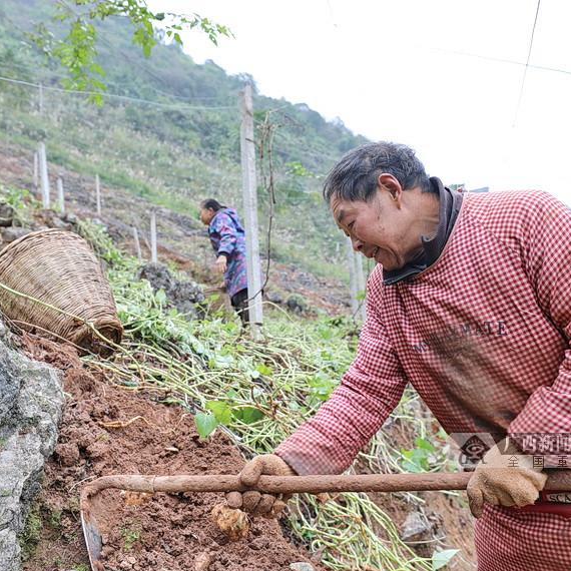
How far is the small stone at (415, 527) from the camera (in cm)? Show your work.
Opposite edges: (415, 511), (415, 543)
Real span ≈ 14.7 cm
Span in the image = 543 − 511 = 32 px
Focal length ≈ 550 px
Depth = focal length × real span ÷ span in the image = 550 × 14.7 ÷ 32 = 252.7 cm
